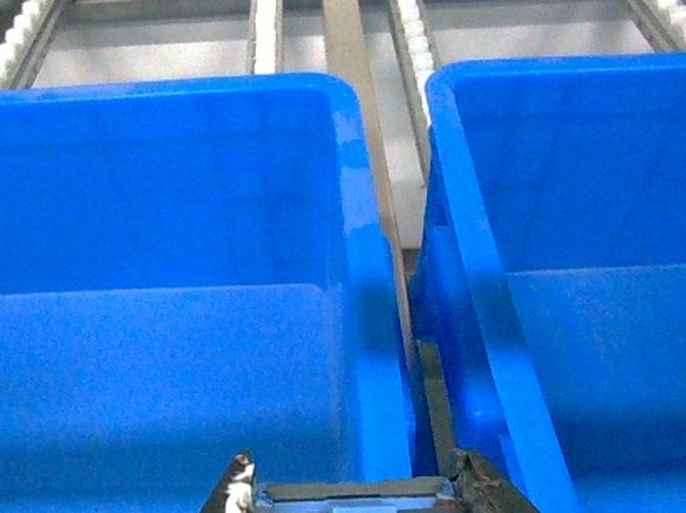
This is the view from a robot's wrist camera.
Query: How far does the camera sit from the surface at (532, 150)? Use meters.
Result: roughly 0.406 m
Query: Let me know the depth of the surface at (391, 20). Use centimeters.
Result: roughly 84.4 cm
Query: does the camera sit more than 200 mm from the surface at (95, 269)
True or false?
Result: true
